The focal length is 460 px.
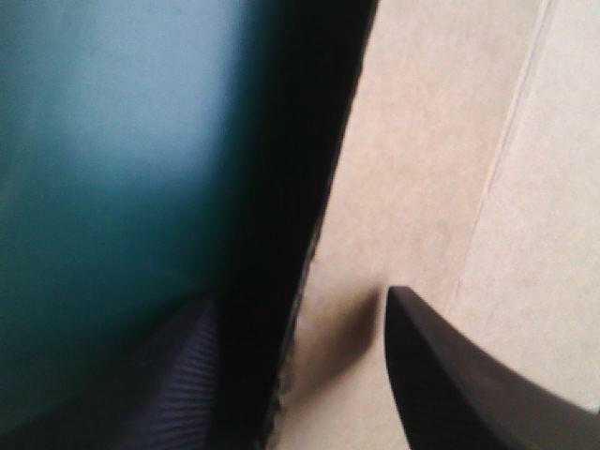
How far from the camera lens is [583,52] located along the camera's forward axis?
182mm

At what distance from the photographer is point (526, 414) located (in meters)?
0.065

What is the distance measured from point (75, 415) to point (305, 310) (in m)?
0.049

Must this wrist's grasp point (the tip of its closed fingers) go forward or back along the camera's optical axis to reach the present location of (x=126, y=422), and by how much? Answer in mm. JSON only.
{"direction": "back", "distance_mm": 55}

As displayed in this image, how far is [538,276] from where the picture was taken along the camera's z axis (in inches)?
8.16

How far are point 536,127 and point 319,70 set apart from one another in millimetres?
104

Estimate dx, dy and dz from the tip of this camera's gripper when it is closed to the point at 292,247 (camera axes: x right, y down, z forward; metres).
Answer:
(-0.003, -0.018, 0.012)

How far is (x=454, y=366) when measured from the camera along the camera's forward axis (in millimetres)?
80

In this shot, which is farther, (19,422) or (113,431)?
(19,422)

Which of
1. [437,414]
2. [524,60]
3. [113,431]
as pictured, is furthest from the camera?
[524,60]

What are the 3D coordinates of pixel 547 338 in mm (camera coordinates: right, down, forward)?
(122, 67, 228)

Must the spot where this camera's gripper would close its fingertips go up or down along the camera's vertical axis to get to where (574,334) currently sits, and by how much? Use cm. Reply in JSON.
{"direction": "down", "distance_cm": 3.6}

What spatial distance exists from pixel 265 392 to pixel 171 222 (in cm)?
6.5

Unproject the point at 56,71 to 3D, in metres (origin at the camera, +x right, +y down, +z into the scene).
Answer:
(-0.047, -0.026, 0.092)

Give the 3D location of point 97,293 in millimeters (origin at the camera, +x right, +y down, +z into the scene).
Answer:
(-46, 21, 107)

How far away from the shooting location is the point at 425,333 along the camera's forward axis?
0.300ft

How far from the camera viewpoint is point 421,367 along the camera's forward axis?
0.301 ft

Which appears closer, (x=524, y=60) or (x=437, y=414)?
(x=437, y=414)

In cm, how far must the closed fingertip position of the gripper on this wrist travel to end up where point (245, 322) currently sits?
1.9

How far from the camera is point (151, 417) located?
0.231 ft

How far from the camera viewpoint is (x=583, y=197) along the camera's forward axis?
0.209 m

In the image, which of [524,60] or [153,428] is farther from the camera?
[524,60]

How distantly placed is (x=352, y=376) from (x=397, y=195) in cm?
5.1

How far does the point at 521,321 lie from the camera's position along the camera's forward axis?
0.211 m

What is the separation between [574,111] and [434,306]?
0.102 meters

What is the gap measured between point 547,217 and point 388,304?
122 millimetres

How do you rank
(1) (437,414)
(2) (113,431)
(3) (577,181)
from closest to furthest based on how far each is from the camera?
(2) (113,431), (1) (437,414), (3) (577,181)
